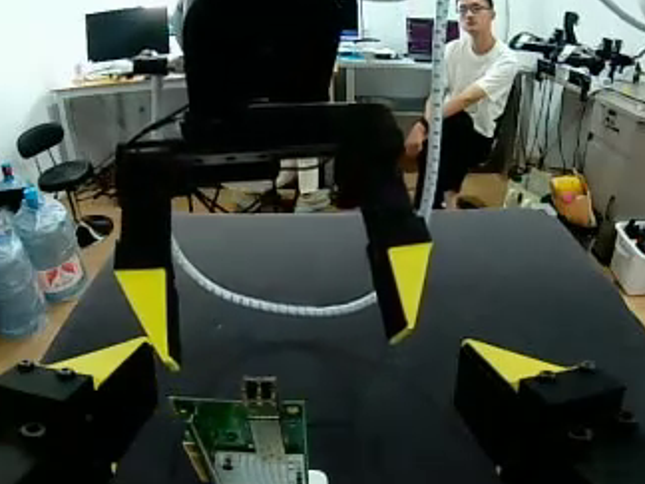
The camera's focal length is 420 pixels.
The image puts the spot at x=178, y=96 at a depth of 275 centimeters.
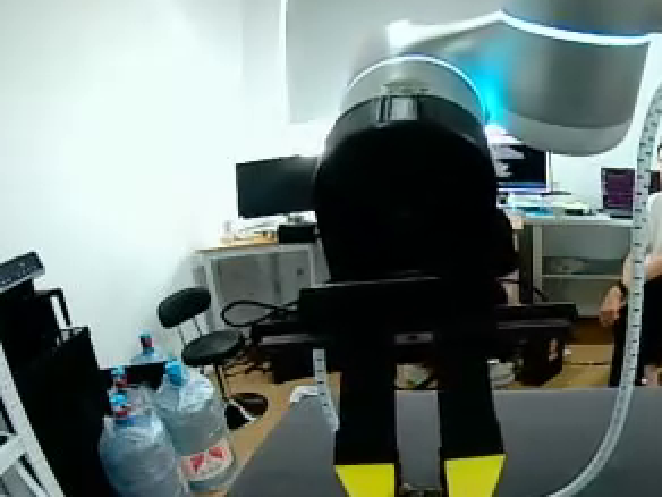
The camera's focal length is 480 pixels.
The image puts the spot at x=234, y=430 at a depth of 215 centimeters.
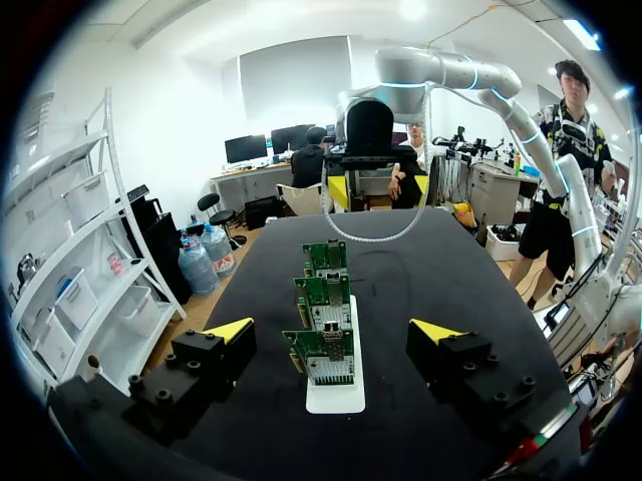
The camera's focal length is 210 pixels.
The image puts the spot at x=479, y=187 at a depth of 162 centimeters.
